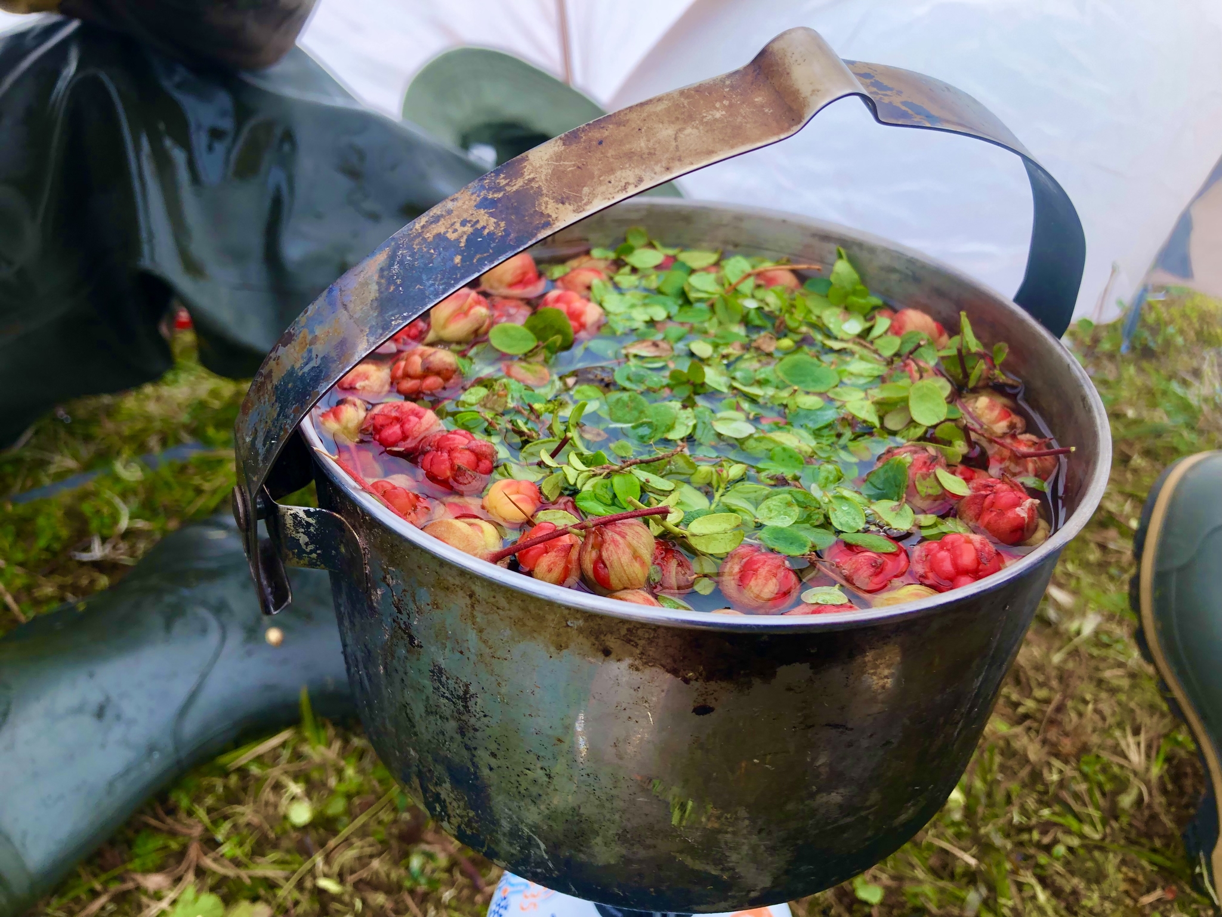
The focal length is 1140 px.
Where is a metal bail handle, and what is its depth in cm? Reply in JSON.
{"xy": [582, 193], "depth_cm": 23.2}
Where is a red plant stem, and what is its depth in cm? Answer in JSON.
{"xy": [577, 528], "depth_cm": 26.1}
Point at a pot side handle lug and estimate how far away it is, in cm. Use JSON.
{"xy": [299, 548], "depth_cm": 27.0}
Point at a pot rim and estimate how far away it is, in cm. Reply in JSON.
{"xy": [770, 620], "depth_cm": 22.5}
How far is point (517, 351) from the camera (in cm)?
35.7
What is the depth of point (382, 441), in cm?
31.1
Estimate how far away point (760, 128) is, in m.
0.233
